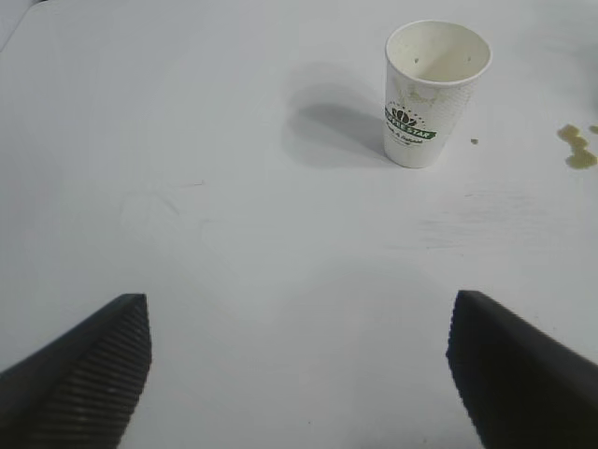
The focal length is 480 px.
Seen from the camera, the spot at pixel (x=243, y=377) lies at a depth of 369 mm.
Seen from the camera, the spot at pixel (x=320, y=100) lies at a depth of 545 mm.
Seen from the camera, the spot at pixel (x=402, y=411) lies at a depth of 353 mm.
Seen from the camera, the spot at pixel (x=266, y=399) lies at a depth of 359 mm.
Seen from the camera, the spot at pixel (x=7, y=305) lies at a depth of 407 mm.
